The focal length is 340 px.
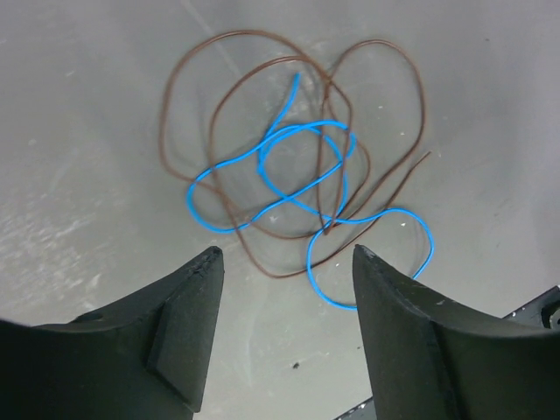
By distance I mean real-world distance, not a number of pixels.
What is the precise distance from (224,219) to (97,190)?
0.071 metres

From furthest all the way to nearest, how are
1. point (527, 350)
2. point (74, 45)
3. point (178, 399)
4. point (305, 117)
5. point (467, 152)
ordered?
point (467, 152) → point (305, 117) → point (74, 45) → point (178, 399) → point (527, 350)

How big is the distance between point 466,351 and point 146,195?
0.177 m

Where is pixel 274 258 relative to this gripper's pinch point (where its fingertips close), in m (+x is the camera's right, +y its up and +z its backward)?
(-0.008, -0.012, -0.073)

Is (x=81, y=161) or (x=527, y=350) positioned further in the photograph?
(x=81, y=161)

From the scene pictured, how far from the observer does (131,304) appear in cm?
8.4

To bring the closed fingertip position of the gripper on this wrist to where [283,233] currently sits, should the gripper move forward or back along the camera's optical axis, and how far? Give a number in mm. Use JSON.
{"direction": "forward", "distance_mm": 70}

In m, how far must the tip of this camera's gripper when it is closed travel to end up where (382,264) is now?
0.046

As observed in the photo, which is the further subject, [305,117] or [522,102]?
[522,102]

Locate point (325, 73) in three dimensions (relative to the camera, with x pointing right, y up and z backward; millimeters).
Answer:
(23, 80, -197)

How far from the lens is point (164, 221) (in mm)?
197

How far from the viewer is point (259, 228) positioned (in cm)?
21.4

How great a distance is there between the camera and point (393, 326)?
8.8 cm

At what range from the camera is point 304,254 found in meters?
0.228

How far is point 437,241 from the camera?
25.5cm

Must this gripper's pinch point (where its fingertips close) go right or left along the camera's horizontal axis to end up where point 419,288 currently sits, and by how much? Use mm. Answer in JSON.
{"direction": "right", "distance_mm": 37}

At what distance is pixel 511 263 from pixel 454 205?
87 millimetres

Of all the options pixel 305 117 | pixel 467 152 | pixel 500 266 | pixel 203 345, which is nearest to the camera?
pixel 203 345

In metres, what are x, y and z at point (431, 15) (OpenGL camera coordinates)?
(0.089, 0.118, -0.204)

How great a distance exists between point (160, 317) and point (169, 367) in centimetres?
1.4

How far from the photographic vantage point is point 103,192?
184 millimetres

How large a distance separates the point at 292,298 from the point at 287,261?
2.9cm

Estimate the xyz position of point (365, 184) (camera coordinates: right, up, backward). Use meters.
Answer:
(0.053, 0.017, -0.225)

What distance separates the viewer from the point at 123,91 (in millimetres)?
173

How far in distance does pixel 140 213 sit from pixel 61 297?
6.7cm

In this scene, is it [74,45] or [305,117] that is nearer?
[74,45]

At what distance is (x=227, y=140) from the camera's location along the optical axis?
0.193 m
